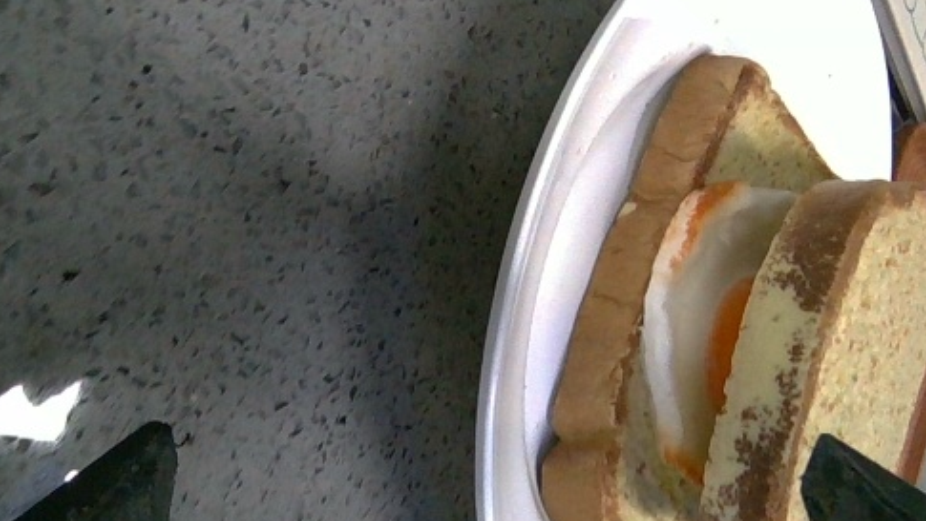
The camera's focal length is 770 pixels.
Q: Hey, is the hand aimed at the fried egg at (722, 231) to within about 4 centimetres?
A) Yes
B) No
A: B
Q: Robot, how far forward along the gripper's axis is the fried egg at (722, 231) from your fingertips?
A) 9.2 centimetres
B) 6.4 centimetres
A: A
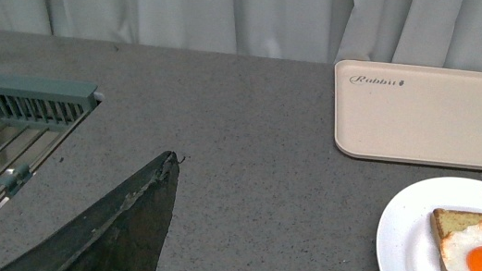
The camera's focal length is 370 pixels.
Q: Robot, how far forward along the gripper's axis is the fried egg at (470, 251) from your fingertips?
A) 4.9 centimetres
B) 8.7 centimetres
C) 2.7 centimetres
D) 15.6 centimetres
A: D
